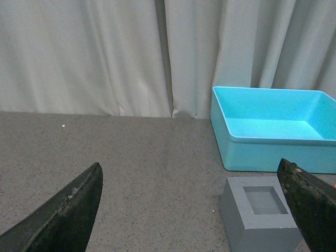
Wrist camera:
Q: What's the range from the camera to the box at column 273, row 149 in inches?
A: About 16.4 inches
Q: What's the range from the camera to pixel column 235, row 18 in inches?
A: About 19.1 inches
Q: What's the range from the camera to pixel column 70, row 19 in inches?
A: About 19.8 inches
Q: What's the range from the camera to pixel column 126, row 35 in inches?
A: About 21.0 inches
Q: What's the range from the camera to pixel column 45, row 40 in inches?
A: About 21.3 inches
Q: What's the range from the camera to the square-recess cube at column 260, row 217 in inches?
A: About 11.1 inches
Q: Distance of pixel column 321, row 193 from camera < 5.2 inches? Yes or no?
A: Yes
